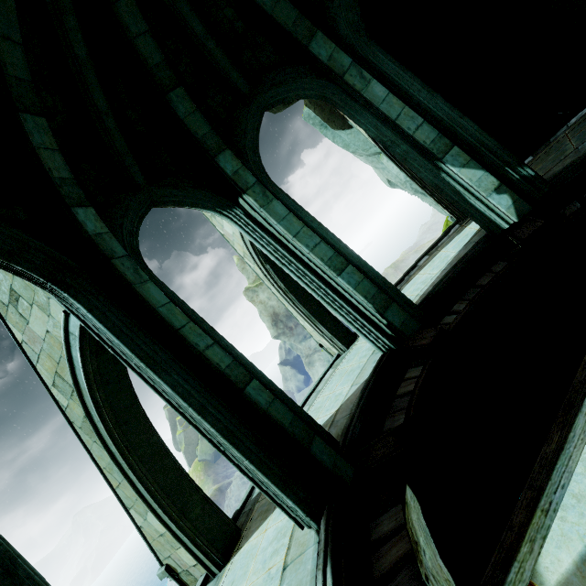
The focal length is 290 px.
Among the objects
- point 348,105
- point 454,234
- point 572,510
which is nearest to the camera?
point 572,510

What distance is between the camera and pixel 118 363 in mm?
5090

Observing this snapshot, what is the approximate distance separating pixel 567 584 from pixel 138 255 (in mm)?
5966

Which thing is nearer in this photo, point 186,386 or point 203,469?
point 186,386

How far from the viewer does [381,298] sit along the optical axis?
19.9 ft

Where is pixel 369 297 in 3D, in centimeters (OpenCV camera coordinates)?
(158, 9, 605)

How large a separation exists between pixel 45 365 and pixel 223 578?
187 inches

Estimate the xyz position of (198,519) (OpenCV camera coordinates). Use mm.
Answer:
(-1750, 4184, 5410)

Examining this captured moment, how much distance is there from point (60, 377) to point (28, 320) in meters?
1.08

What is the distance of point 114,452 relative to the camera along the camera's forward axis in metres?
5.15

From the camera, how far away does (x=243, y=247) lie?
8641 mm

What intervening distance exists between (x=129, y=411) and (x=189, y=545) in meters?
2.65

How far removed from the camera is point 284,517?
4.73 m

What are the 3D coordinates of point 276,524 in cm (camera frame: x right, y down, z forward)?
(-28, 379, 480)

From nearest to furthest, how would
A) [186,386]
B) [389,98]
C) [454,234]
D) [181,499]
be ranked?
[186,386]
[181,499]
[389,98]
[454,234]

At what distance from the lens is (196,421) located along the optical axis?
4.00m

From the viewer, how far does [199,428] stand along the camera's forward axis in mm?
4133

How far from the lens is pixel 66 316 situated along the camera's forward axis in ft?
14.0

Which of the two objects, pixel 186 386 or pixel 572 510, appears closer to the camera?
pixel 572 510

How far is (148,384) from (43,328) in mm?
2185

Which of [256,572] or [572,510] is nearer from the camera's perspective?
[572,510]

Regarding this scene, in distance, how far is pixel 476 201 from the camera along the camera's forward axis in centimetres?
607

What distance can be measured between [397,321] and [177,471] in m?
5.22
